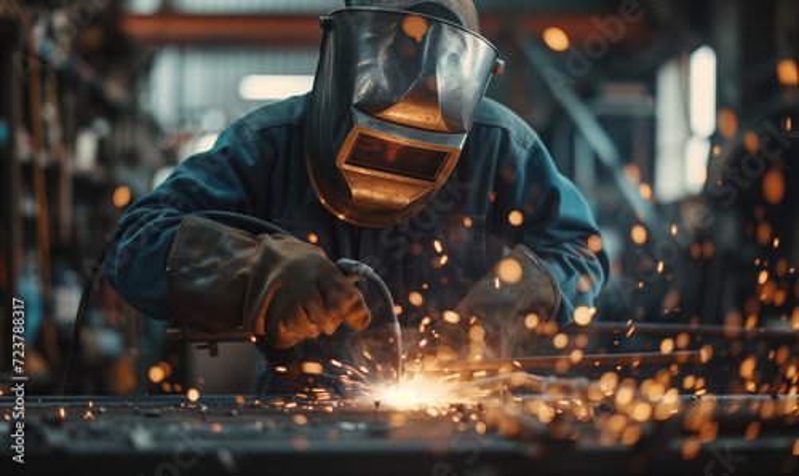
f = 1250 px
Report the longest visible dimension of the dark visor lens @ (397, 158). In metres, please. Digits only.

0.11

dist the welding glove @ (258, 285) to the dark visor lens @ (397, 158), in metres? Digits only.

0.24

